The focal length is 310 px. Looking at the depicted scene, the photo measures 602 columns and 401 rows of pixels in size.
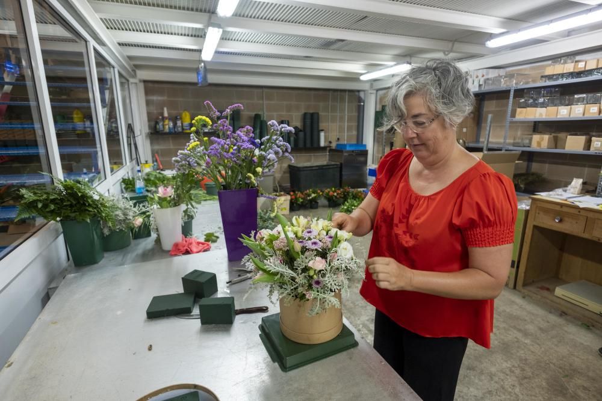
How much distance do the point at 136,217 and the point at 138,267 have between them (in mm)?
393

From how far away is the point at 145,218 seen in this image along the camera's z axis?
1.80 metres

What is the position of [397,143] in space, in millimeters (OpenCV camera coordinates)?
(1599, -943, 5102)

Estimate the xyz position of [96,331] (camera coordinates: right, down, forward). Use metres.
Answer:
(-0.66, 0.42, 0.99)

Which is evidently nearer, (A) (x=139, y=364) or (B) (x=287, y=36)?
(A) (x=139, y=364)

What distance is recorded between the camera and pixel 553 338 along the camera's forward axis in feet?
7.55

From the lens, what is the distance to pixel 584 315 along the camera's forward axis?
248 cm

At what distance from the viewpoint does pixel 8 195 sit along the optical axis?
136 centimetres

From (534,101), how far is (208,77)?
4992 millimetres

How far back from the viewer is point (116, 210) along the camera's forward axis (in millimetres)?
1641

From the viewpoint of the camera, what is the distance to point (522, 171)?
447cm

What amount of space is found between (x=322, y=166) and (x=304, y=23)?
3.17m

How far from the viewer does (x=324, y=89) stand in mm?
6781

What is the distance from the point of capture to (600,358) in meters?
2.09

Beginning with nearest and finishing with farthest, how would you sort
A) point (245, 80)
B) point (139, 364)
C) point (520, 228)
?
point (139, 364) < point (520, 228) < point (245, 80)

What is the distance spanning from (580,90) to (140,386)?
5059mm

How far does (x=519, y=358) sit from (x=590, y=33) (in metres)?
3.45

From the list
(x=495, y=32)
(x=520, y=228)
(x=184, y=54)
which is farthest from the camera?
(x=184, y=54)

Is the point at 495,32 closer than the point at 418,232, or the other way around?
the point at 418,232

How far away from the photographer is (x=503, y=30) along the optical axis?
3.30 m

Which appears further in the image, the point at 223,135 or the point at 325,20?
the point at 325,20

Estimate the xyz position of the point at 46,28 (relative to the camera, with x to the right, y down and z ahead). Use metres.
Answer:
(-1.50, -1.01, 1.80)

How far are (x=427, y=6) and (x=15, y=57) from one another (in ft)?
10.1
